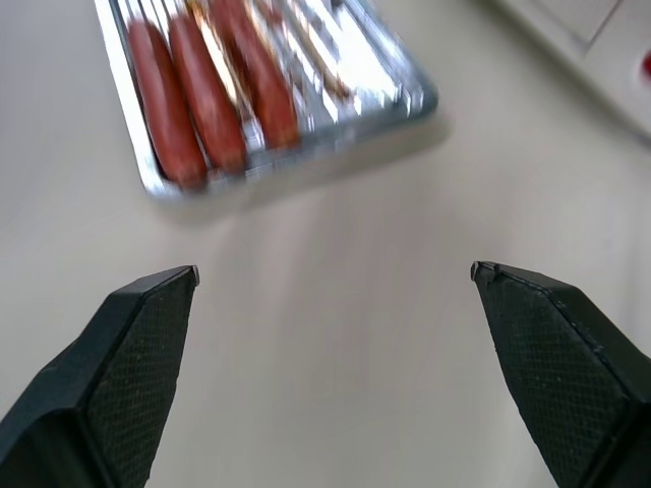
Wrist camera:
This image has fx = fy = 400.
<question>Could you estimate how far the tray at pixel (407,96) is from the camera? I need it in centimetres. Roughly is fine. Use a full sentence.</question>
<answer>The tray at pixel (407,96) appears at a camera distance of 20 cm.</answer>
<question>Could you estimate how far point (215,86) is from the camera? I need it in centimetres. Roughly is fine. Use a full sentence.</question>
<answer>Point (215,86) appears at a camera distance of 19 cm.</answer>
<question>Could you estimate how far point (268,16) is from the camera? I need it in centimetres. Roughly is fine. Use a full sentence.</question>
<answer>Point (268,16) appears at a camera distance of 22 cm.</answer>
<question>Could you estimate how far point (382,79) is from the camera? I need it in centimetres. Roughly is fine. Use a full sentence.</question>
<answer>Point (382,79) appears at a camera distance of 21 cm.</answer>
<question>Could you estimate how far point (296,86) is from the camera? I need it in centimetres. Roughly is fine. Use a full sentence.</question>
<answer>Point (296,86) appears at a camera distance of 20 cm.</answer>
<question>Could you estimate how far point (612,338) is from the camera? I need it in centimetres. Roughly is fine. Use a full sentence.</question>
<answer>Point (612,338) appears at a camera distance of 6 cm.</answer>
